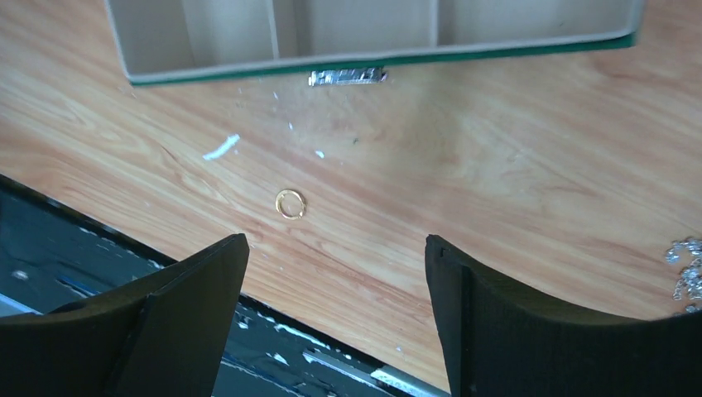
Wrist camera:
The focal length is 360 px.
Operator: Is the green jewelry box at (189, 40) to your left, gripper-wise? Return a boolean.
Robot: true
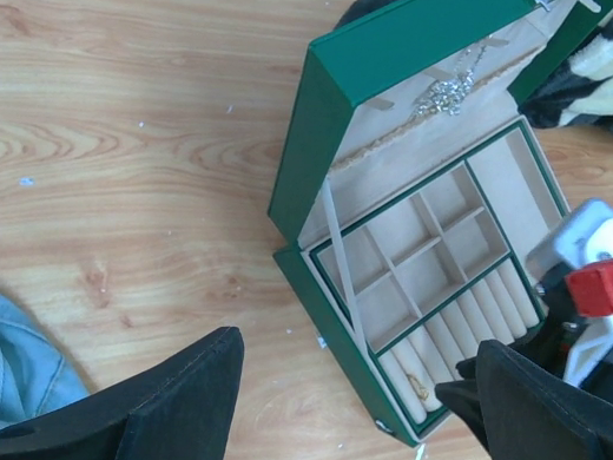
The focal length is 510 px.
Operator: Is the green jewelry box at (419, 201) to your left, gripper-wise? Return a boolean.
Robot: false
